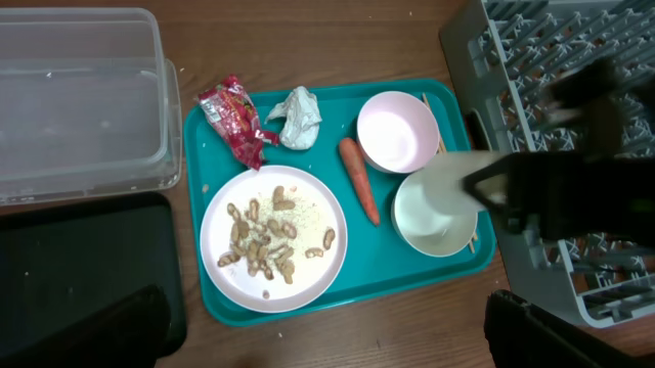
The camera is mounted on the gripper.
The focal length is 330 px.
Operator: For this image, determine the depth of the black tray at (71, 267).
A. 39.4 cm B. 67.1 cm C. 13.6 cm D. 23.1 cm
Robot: A
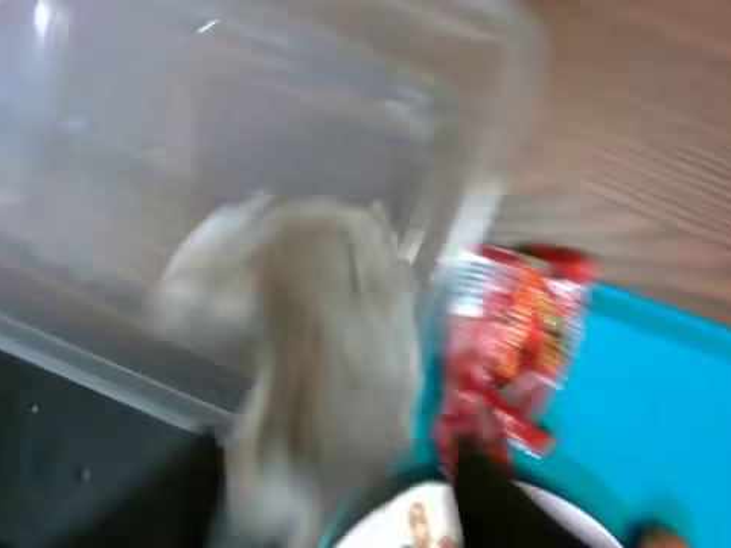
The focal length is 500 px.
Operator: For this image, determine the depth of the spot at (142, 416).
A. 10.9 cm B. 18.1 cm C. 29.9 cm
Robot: C
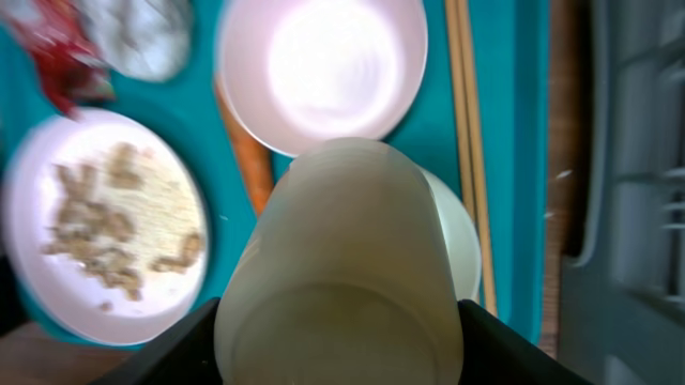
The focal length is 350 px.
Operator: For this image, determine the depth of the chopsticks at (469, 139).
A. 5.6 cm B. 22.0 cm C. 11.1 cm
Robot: B
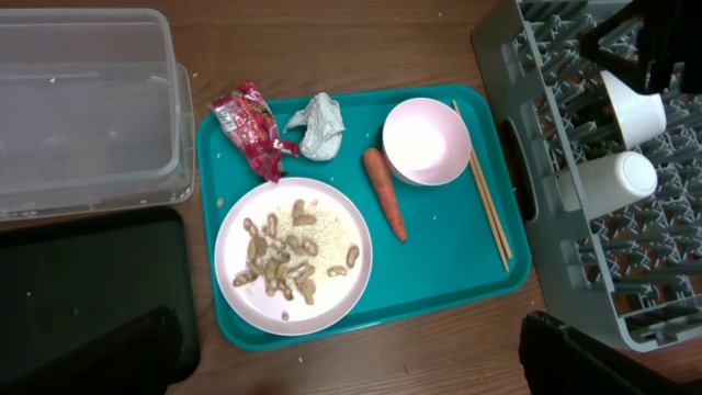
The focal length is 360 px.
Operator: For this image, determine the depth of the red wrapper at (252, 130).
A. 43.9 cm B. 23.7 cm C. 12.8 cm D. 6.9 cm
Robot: A
